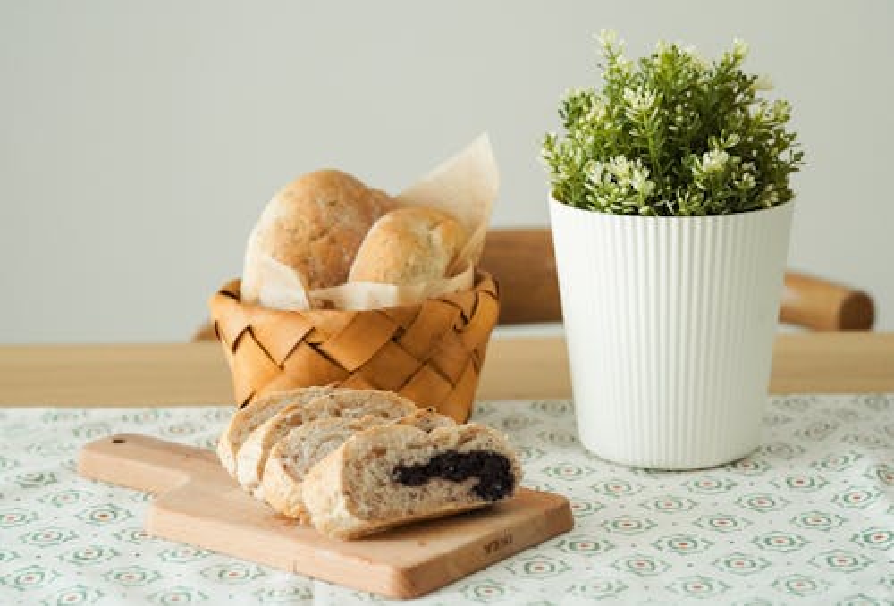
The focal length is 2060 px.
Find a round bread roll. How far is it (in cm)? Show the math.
Pixel: (313, 229)
Edges: (242, 285), (378, 190)
Apparent size = √((378 − 242)² + (285 − 190)²) = 166 px
Actual size ≈ 9.7 cm
Distance = focal length × actual size ÷ apparent size = 2060 × 9.7 ÷ 166 = 120.4 cm
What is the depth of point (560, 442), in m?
1.230
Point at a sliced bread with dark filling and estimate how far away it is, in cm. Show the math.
Pixel: (408, 478)
Edges: (303, 497), (517, 458)
Apparent size = √((517 − 303)² + (497 − 458)²) = 218 px
Actual size ≈ 11.1 cm
Distance = focal length × actual size ÷ apparent size = 2060 × 11.1 ÷ 218 = 104.9 cm
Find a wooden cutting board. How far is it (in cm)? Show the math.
Pixel: (304, 549)
Edges: (79, 471), (569, 528)
Apparent size = √((569 − 79)² + (528 − 471)²) = 493 px
Actual size ≈ 25.3 cm
Distance = focal length × actual size ÷ apparent size = 2060 × 25.3 ÷ 493 = 105.7 cm
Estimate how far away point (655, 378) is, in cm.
116.3
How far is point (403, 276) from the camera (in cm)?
117.7
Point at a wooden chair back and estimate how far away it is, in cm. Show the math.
Pixel: (542, 286)
Edges: (199, 329), (869, 308)
Apparent size = √((869 − 199)² + (329 − 308)²) = 670 px
Actual size ≈ 51.5 cm
Distance = focal length × actual size ÷ apparent size = 2060 × 51.5 ÷ 670 = 158.3 cm
